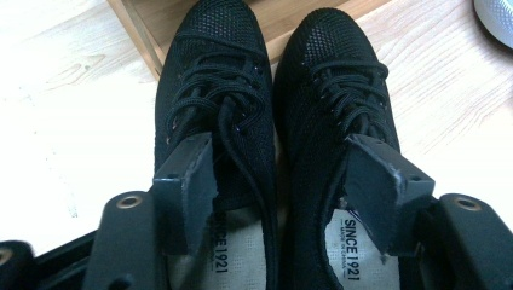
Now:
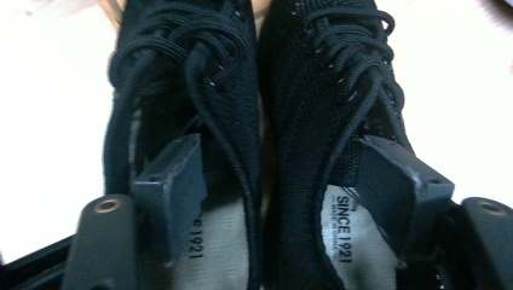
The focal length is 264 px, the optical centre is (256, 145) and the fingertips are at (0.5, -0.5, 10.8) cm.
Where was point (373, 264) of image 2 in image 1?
[379, 282]
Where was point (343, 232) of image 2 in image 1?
[351, 252]
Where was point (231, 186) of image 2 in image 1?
[252, 210]
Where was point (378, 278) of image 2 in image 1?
out of view
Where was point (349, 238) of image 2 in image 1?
[356, 258]
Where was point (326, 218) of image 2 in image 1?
[335, 238]
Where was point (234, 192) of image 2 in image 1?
[254, 215]
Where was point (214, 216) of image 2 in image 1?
[237, 236]
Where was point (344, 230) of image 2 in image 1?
[352, 250]
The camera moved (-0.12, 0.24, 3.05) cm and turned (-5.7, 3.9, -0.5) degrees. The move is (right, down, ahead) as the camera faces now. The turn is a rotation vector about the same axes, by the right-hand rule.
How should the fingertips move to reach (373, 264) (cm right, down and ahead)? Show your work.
In image 1: (379, 282)
Lens distortion: small
With the camera's turn undone = (379, 282) rotated by (5.7, -3.9, 0.5) degrees = (352, 248)
Shift in x = 352 − 373 = -21 px
Pixels from centre = 352 − 256 = 96 px
Depth = (focal length × move right − pixels from centre × move ahead) ÷ shift = (264 × (-0.12) − 96 × 3.05) ÷ (-21) = (-31.68 − 292.8) ÷ (-21) = -324.48 ÷ (-21) = 15.5 cm
Right of the camera = (x − centre x) × depth ÷ focal length = (373 − 256) × 15.5 ÷ 264 = 6.9 cm
Down from the camera = (y − centre y) × depth ÷ focal length = (264 − 145) × 15.5 ÷ 264 = 7.0 cm
Offset = (right, down, depth) − fingertips = (6.9, 7.0, 15.5) − (0.5, -0.5, 10.8) = (6.4, 7.5, 4.7) cm
Would closing now pinch that exact spot? no
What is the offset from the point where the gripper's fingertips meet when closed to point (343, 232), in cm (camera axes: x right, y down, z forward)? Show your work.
In image 1: (351, 252)
Lens distortion: small
With the camera's turn undone = (351, 252) rotated by (5.7, -3.9, 0.5) degrees = (328, 221)
Shift in x = 328 − 343 = -15 px
Pixels from centre = 328 − 256 = 72 px
Depth = (focal length × move right − pixels from centre × move ahead) ÷ shift = (264 × (-0.12) − 72 × 3.05) ÷ (-15) = (-31.68 − 219.6) ÷ (-15) = -251.28 ÷ (-15) = 16.8 cm
Right of the camera = (x − centre x) × depth ÷ focal length = (343 − 256) × 16.8 ÷ 264 = 5.5 cm
Down from the camera = (y − centre y) × depth ÷ focal length = (232 − 145) × 16.8 ÷ 264 = 5.5 cm
Offset = (right, down, depth) − fingertips = (5.5, 5.5, 16.8) − (0.5, -0.5, 10.8) = (5.0, 6.0, 6.0) cm
Would closing now pinch that exact spot? no
